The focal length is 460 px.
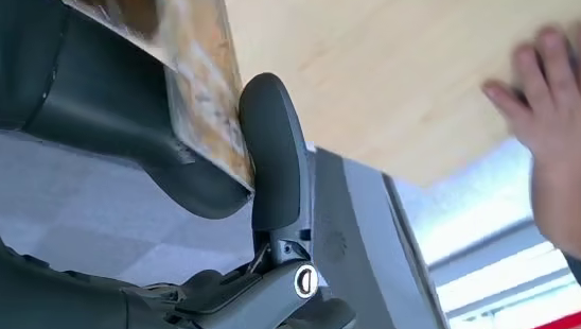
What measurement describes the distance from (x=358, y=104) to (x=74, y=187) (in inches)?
58.83

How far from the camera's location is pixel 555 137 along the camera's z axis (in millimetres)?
481

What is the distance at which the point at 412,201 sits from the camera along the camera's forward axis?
2.49 meters

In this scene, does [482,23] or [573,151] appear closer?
[482,23]

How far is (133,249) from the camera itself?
7.043 ft

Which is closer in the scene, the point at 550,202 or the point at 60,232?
the point at 550,202

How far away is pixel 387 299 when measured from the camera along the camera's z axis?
1.18 meters

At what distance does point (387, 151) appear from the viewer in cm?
50.8

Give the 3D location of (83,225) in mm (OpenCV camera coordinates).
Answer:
(-875, 257, 1870)

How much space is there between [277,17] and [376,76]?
0.12m

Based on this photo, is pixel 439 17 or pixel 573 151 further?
pixel 573 151

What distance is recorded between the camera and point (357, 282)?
1245 mm

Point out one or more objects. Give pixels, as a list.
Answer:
- room key (195, 64)

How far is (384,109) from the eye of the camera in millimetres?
447

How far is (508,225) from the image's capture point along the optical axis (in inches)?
124.20

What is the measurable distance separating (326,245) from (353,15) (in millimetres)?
1077

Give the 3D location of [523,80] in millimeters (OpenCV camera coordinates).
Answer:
(220, -79, 447)

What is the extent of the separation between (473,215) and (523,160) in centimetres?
57.7
